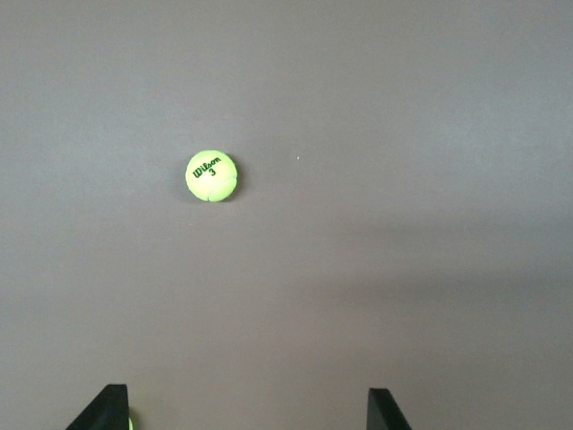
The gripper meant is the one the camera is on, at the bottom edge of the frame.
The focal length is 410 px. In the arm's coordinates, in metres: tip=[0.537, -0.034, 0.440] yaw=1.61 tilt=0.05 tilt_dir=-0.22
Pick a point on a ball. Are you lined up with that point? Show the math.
Ball: pixel (211, 176)
Going straight down, the gripper lands at: (271, 258)
Gap right in the image ≈ -0.074 m
Gap up in the image ≈ 0.117 m
Image right, in the arm's axes = (cos(yaw), sin(yaw)) = (cos(1.61), sin(1.61)) = (-0.039, 0.999)
Image up, in the arm's axes = (-sin(yaw), cos(yaw)) = (-0.999, -0.039)
Move = gap right · image right + gap up · image up = -0.074 · (-0.039, 0.999) + 0.117 · (-0.999, -0.039) = (-0.114, -0.078) m
New position = tip + move = (0.537, -0.034) + (-0.114, -0.078) = (0.423, -0.112) m
Distance to move = √((-0.114)² + (-0.078)²) = 0.138 m
Lined up (within 0.02 m)? 0.138 ≥ 0.02, so no
